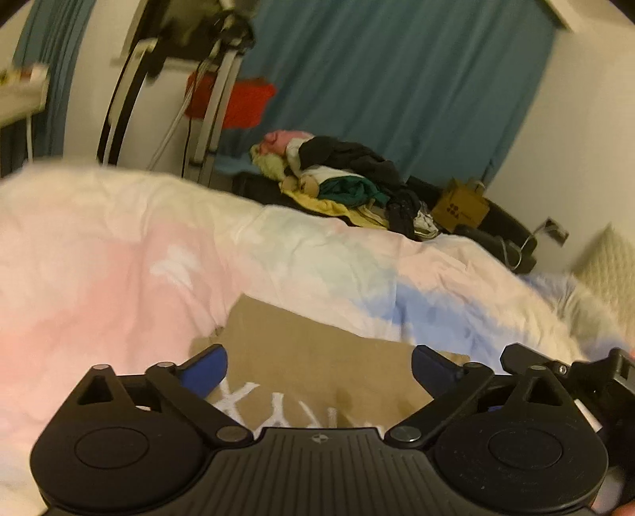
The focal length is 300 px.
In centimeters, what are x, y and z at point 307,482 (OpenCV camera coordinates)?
(-0.3, 3.9, 4.6)

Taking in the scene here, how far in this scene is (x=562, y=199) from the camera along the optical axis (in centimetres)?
124.6

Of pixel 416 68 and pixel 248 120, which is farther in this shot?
pixel 416 68

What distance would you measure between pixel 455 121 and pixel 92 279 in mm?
1846

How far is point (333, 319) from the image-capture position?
1.200ft

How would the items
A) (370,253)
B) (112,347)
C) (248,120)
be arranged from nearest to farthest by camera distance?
(112,347) → (370,253) → (248,120)

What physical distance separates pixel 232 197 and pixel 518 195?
1810 mm

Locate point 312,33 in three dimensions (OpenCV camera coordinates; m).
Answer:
(-0.048, -1.150, 1.042)

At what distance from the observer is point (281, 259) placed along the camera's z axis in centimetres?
42.3

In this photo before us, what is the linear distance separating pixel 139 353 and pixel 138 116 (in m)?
1.48

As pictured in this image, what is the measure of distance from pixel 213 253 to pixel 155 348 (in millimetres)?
173

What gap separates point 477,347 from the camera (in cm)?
43.1

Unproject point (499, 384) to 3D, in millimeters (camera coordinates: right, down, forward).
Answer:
(58, 35, 79)

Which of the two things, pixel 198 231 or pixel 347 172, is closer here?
pixel 198 231

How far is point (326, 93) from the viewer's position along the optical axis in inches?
49.23

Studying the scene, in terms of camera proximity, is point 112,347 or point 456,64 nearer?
point 112,347

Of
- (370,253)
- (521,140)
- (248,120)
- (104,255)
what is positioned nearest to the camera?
(104,255)

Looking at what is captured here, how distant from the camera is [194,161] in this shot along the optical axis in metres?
0.85

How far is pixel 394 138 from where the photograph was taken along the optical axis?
1.44 m

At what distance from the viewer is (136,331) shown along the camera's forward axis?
0.716ft

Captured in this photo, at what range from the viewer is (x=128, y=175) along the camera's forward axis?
39.5cm

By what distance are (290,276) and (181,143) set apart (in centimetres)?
122.0

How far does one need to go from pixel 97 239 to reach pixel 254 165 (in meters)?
1.01
